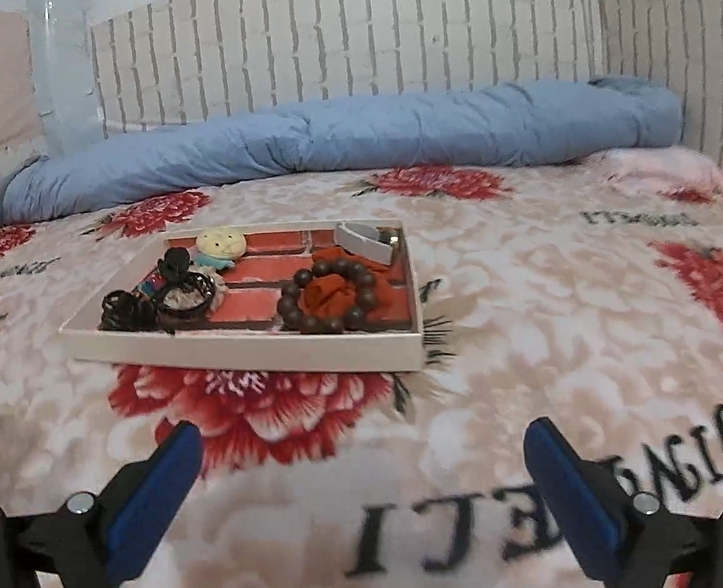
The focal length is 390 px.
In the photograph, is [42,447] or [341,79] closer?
[42,447]

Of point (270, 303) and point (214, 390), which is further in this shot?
point (270, 303)

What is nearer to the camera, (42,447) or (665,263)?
(42,447)

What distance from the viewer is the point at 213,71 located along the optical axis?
3.508 ft

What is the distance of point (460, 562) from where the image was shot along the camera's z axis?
0.15 meters

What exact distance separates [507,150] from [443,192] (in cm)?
28.8

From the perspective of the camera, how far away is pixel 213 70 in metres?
1.07

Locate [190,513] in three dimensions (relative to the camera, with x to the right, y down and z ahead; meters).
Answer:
(-0.098, 0.125, 0.184)

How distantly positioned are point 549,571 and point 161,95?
4.824ft

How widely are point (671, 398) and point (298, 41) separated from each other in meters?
1.28

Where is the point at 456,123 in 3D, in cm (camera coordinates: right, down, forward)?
(21.2, -38.4, 80.3)

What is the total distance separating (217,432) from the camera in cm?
23.9

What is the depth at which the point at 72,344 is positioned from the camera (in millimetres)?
293

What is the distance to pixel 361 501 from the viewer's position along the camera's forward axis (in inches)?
7.64

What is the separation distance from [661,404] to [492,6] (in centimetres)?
130.6

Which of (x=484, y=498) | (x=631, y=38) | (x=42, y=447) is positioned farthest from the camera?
(x=631, y=38)

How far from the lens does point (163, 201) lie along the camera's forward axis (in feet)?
2.56

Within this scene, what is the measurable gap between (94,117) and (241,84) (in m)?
0.58

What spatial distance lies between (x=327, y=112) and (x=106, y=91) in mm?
899

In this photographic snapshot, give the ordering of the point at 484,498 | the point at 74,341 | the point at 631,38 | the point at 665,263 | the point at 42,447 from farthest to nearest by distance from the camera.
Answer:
the point at 631,38
the point at 665,263
the point at 74,341
the point at 42,447
the point at 484,498

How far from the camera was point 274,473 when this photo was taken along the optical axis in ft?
0.70

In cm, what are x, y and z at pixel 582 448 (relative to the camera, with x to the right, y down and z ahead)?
(13.5, 9.3, 19.8)

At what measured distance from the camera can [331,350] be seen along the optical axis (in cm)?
27.7
